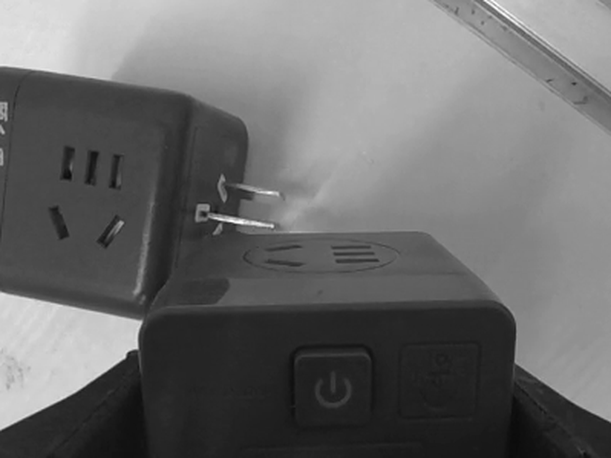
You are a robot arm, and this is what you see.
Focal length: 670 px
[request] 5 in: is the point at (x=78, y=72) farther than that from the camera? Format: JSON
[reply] {"result": true}
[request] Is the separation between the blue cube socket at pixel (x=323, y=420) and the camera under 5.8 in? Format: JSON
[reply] {"result": true}
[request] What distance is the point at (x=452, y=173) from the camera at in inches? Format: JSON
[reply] {"result_in": 7.9}
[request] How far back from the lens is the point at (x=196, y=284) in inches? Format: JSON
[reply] {"result_in": 4.4}
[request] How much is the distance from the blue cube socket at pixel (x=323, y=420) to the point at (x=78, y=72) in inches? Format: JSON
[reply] {"result_in": 6.6}
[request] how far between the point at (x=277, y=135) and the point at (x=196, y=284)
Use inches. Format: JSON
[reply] {"result_in": 4.3}
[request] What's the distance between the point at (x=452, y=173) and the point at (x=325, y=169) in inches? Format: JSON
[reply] {"result_in": 1.5}
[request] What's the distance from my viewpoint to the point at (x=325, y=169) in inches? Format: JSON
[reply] {"result_in": 8.2}
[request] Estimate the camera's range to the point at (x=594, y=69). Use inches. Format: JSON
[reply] {"result_in": 8.2}
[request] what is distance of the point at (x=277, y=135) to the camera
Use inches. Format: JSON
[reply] {"result_in": 8.4}
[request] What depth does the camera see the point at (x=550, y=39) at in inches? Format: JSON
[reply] {"result_in": 8.3}
